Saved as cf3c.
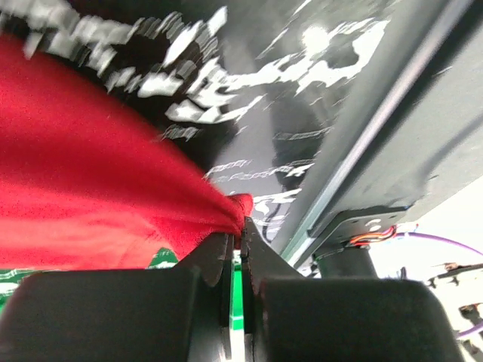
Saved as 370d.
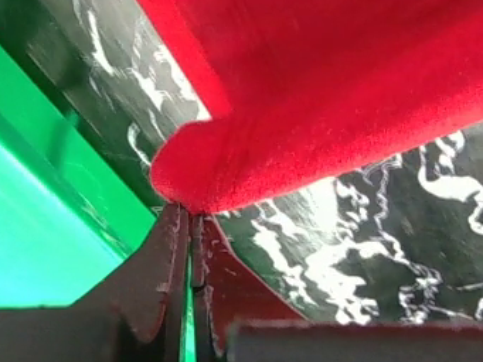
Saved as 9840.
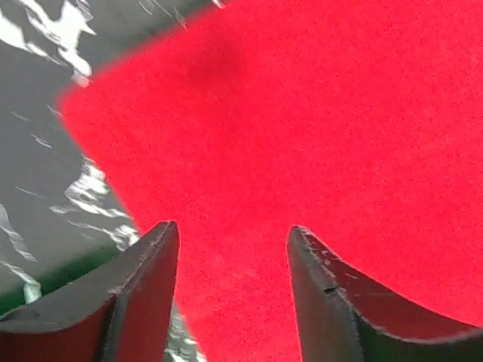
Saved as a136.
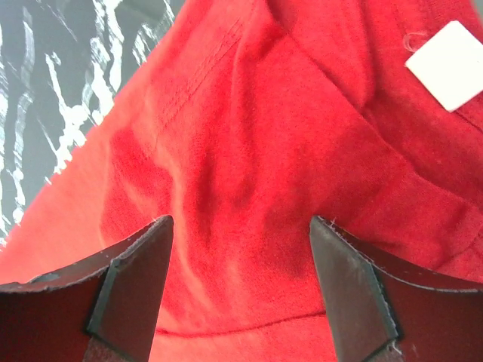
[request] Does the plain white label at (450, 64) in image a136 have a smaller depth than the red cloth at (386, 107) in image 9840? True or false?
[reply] true
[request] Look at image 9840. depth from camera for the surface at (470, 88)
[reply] 20.3 centimeters
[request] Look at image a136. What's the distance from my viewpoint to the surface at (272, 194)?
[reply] 15.0 centimeters
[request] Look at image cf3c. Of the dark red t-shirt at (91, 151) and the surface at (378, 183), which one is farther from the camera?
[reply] the surface at (378, 183)
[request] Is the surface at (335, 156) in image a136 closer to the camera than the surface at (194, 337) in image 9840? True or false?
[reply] true
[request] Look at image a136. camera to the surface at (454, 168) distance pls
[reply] 12.3 centimeters
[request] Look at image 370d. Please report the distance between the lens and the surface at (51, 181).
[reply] 19.0 centimeters
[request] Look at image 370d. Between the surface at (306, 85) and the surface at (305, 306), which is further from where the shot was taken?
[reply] the surface at (305, 306)
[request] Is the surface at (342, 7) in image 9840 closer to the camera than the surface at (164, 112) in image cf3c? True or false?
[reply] false
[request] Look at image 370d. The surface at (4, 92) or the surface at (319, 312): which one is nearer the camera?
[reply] the surface at (4, 92)
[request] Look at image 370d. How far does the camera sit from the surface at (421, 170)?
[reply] 27.9 centimeters
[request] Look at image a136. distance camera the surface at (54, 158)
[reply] 23.6 centimeters
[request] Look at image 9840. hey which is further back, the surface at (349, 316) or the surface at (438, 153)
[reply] the surface at (438, 153)
